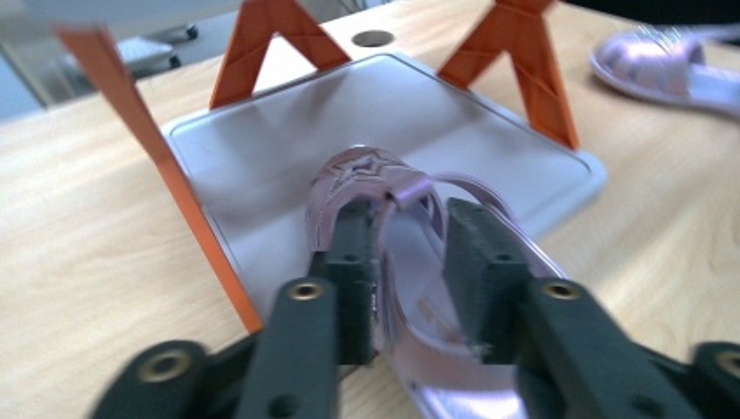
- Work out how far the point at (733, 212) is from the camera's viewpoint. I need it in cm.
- Around 22.9 cm.
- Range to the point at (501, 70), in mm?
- Around 373 mm.
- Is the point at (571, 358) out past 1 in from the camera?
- Yes.
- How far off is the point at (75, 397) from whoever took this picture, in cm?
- Around 17.4 cm.
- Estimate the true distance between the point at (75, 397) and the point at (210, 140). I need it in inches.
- Around 7.5 in.
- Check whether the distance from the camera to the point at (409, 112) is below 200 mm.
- No.
